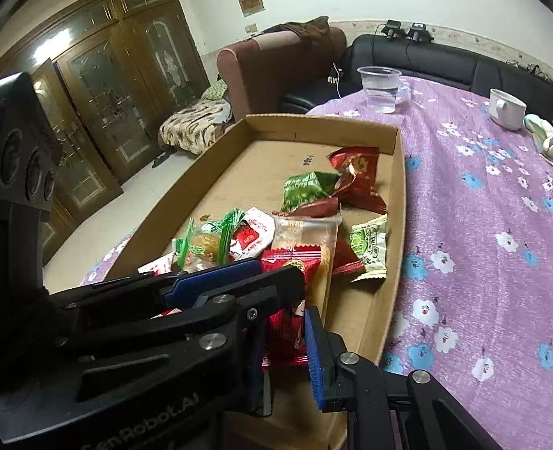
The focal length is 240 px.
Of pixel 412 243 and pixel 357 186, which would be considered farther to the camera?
pixel 357 186

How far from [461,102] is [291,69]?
43.08 inches

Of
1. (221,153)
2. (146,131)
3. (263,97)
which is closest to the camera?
(221,153)

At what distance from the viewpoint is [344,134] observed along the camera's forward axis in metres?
0.27

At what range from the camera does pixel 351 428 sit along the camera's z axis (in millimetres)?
43

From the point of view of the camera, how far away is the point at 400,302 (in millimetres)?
134

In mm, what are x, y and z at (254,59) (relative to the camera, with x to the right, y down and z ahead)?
(-121, -873, 1037)

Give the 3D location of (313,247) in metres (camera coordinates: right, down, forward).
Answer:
(0.021, 0.013, 0.134)

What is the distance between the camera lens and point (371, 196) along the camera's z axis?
0.628 ft

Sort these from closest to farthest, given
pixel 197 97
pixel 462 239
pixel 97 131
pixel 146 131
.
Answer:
pixel 462 239, pixel 97 131, pixel 146 131, pixel 197 97

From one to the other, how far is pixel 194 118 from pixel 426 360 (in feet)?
7.51

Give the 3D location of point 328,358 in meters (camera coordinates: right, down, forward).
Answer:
(0.018, 0.046, 0.073)

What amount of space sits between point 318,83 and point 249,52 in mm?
483

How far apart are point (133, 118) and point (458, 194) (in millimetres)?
3086

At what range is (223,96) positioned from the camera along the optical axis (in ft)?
4.14

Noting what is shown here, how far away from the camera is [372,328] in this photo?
0.12m

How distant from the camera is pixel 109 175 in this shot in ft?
7.01

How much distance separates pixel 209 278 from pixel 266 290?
0.117 feet

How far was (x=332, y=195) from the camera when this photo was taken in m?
0.18

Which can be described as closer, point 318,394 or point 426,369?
point 318,394

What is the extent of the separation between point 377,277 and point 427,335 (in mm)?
53

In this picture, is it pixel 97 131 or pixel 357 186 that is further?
pixel 97 131

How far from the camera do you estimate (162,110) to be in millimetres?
2543
